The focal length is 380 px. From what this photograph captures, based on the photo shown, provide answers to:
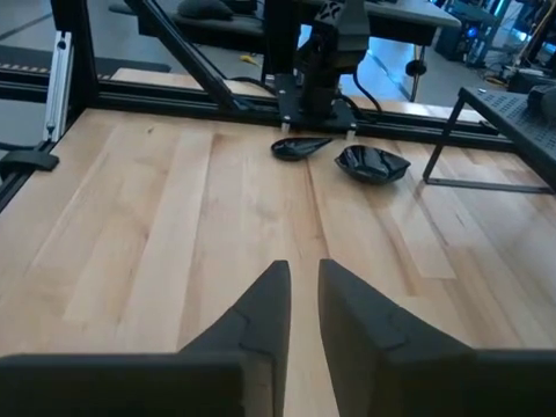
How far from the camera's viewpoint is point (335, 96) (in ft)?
2.111

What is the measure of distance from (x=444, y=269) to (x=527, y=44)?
4.522m

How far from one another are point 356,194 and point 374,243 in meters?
0.093

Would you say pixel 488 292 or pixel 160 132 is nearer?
pixel 488 292

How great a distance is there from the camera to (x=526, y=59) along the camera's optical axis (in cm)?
390.7

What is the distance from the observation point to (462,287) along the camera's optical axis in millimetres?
384

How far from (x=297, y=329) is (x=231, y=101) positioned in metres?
0.390

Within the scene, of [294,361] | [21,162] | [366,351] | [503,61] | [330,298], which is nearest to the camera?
[366,351]

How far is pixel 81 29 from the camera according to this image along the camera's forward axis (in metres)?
0.503

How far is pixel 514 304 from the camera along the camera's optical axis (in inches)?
14.86

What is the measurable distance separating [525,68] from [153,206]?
14.815ft

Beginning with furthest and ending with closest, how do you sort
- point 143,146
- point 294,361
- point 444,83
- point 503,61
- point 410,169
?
point 503,61
point 444,83
point 410,169
point 143,146
point 294,361

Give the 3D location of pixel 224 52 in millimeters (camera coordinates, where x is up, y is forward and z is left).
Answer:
(374, 904, 130)

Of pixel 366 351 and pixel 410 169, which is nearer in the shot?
pixel 366 351

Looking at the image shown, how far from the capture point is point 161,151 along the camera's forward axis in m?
0.505

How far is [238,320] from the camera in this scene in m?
0.068

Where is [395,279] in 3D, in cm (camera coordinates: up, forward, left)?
(-7.2, 38.0, -11.8)

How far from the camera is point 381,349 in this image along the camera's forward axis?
62mm

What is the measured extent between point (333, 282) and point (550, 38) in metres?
4.896

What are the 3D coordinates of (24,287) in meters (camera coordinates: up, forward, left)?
(-0.066, 0.306, 0.210)

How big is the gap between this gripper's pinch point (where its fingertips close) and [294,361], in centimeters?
20.8

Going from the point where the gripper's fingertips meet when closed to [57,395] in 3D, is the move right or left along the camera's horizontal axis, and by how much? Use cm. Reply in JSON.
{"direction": "left", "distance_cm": 3.0}

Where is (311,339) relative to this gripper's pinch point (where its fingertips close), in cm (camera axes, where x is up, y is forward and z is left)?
(-8.9, 20.0, -1.9)

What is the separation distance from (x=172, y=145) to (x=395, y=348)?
19.73 inches

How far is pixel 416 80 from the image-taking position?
1178 millimetres

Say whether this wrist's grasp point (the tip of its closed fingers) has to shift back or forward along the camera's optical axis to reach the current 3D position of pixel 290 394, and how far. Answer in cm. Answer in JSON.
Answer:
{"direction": "forward", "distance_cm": 16.2}

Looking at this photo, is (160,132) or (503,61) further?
(503,61)
